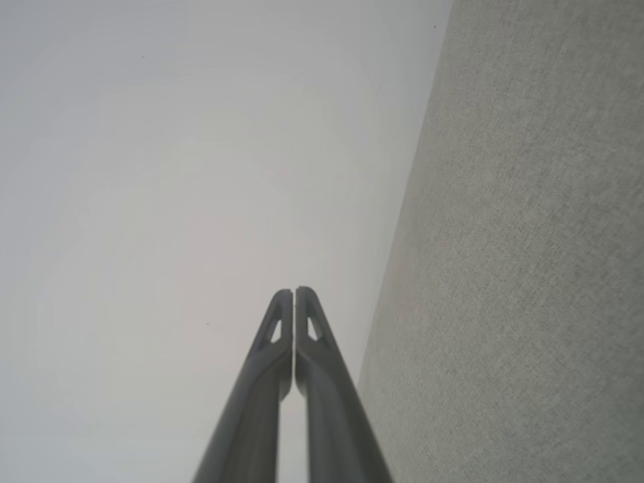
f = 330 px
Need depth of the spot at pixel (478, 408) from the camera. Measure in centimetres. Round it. Roughly 23 centimetres from the viewpoint.
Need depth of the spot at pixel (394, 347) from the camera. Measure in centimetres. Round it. Roughly 40 centimetres from the viewpoint.
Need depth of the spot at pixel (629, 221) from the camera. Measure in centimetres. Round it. Roughly 14 centimetres from the viewpoint.
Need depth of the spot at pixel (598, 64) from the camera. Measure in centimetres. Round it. Roughly 15 centimetres from the viewpoint.
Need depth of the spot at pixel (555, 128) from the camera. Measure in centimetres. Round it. Roughly 18 centimetres from the viewpoint.
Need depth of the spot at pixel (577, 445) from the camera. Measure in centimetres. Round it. Roughly 16 centimetres from the viewpoint.
